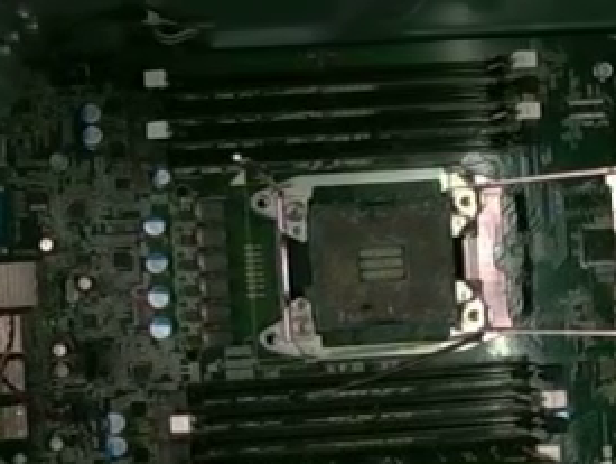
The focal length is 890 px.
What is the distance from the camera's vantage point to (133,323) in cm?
35.5

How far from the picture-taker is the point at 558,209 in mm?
387

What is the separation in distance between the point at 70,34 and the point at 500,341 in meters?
0.212

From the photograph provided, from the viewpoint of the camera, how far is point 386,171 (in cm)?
37.3

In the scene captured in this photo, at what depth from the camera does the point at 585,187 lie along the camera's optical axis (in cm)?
39.0

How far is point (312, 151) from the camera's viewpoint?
369mm

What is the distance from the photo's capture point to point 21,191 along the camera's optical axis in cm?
35.0

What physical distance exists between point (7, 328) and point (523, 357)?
0.208m

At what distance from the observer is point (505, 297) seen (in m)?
0.369

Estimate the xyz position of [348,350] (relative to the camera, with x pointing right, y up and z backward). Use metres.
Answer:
(0.015, -0.048, -0.368)

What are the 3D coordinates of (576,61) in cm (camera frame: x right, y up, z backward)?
(11.1, 7.1, -39.1)

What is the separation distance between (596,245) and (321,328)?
122 millimetres

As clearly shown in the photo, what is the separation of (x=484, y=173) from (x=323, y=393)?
0.368 feet

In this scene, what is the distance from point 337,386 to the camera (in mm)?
367

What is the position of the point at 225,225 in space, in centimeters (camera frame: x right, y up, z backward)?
(-3.4, 0.3, -35.9)

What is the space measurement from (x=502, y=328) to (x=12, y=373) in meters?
0.196

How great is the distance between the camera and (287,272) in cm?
36.3

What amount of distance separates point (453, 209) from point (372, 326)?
5.8cm
